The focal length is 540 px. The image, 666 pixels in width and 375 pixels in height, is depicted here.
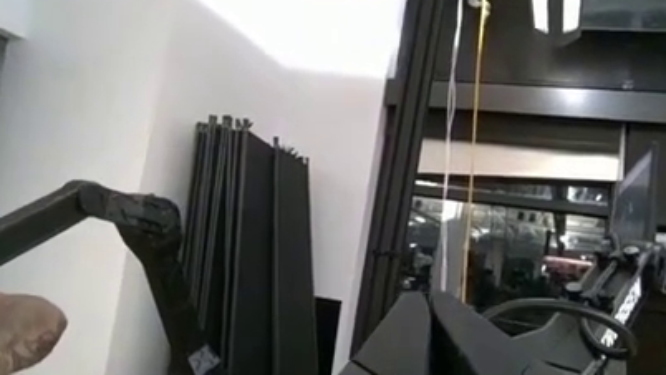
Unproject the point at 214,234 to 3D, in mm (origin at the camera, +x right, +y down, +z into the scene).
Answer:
(-646, 266, 3031)

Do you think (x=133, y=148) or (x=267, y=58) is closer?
(x=133, y=148)

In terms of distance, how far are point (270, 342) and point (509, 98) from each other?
2.167 meters

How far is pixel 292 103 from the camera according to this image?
3.718 m

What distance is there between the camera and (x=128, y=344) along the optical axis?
121.38 inches

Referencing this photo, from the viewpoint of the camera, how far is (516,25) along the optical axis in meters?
3.541

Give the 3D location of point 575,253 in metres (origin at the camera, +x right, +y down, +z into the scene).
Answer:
(1.564, 0.418, 3.298)

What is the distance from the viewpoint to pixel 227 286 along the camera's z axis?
296.5cm

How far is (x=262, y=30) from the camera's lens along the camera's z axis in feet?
12.136

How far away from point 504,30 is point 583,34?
1.660ft

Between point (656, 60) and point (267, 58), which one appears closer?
point (656, 60)

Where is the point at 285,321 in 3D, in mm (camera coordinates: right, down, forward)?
(-282, 824, 3300)

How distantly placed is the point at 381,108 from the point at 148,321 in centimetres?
199.2

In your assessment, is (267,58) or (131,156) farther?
(267,58)

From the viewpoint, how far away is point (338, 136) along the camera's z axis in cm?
366.7

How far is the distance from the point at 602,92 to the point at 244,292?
98.59 inches

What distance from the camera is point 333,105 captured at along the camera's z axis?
3.693 m

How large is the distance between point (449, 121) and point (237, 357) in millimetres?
2029

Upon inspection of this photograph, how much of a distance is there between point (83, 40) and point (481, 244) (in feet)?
8.973

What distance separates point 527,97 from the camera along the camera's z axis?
3.440m

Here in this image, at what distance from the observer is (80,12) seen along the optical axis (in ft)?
10.835
